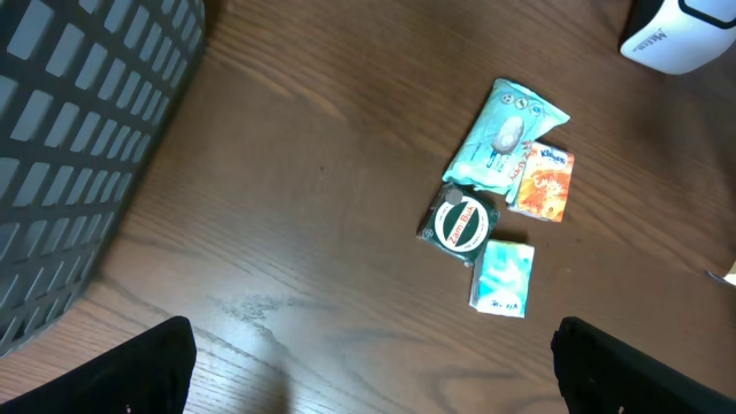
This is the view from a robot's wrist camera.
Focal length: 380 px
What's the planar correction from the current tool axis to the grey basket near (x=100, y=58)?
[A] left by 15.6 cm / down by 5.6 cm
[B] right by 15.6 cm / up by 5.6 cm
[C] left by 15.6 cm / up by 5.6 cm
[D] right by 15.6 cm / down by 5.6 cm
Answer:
[C]
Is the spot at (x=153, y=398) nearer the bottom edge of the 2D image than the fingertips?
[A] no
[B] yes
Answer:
[B]
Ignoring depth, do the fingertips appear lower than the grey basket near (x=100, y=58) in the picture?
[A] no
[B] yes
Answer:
[B]
